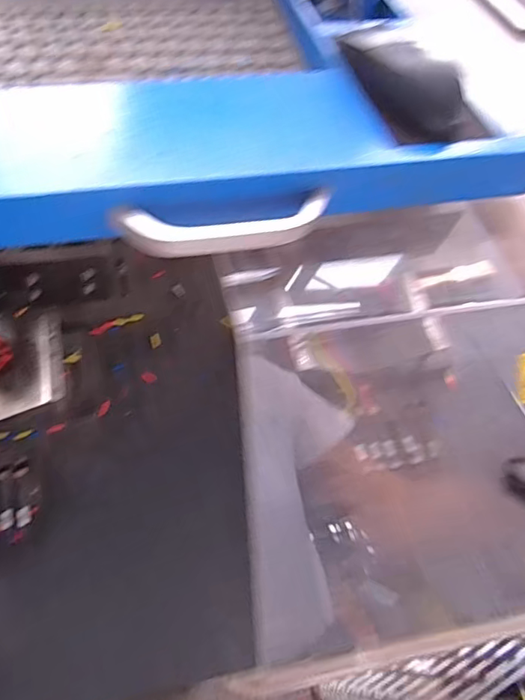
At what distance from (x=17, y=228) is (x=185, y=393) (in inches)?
14.64

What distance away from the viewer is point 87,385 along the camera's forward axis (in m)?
0.60

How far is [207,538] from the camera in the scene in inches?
23.81

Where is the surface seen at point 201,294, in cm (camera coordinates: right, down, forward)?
(-8.4, -7.7, 68.8)

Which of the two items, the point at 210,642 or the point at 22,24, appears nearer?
the point at 22,24

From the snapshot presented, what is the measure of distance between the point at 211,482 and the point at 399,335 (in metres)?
0.27

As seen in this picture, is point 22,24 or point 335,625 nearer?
point 22,24

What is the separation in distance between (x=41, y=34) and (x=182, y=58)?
0.12m

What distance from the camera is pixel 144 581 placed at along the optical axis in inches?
22.28

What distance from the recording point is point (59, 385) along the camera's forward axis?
0.54m

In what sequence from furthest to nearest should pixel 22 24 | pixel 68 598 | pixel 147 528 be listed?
pixel 147 528
pixel 68 598
pixel 22 24

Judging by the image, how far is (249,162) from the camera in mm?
334

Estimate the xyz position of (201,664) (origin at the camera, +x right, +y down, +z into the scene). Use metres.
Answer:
(-0.066, 0.273, 0.562)

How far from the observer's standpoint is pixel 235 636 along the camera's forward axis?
1.906 feet

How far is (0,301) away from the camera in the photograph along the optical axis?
21.66 inches

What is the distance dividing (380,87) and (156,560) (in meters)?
0.48

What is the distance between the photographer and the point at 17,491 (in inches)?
21.00

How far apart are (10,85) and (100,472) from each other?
39.5 cm

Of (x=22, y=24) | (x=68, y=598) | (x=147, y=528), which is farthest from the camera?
(x=147, y=528)

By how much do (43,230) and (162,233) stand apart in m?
0.07

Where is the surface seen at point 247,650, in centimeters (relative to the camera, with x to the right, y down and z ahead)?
(-2.6, 26.6, 58.0)

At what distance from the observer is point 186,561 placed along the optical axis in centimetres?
59.0
